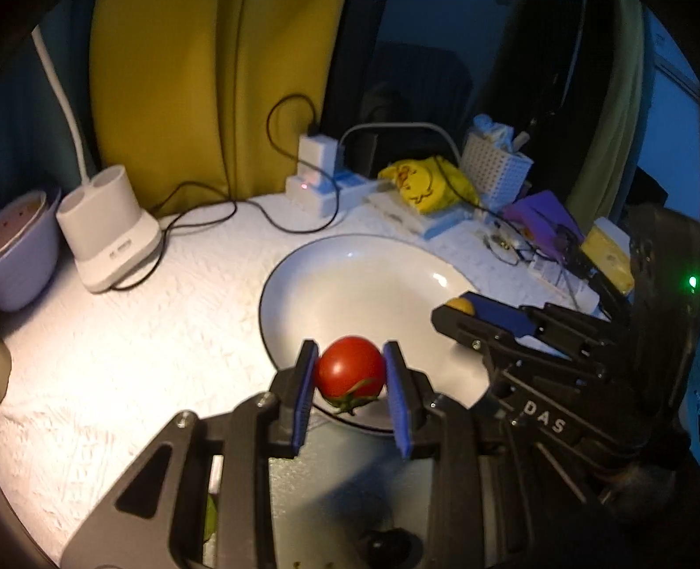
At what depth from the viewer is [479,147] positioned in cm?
36.9

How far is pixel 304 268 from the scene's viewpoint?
21.4 centimetres

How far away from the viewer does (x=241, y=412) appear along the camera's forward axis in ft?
0.214

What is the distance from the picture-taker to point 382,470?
132mm

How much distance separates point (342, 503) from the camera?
0.375ft

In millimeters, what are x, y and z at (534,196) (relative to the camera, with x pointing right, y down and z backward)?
(355, -168, -411)

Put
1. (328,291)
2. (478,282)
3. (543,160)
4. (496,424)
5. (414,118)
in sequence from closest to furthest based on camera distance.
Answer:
(496,424)
(328,291)
(478,282)
(414,118)
(543,160)

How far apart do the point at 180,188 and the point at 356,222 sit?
0.724ft

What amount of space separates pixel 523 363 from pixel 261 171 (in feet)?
1.073

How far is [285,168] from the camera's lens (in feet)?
1.021

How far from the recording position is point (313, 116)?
269 millimetres

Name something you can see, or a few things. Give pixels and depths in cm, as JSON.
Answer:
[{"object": "white bowl", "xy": [307, 280], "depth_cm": 21.3}, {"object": "red tomato", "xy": [351, 367], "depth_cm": 9.8}]

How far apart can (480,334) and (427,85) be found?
0.509m

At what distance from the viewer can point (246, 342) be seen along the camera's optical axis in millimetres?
180

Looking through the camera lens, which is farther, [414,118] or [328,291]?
[414,118]

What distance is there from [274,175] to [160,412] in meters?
0.291

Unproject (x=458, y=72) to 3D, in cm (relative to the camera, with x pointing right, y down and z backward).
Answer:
(23.8, -46.3, -41.9)

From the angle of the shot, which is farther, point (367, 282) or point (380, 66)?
point (380, 66)
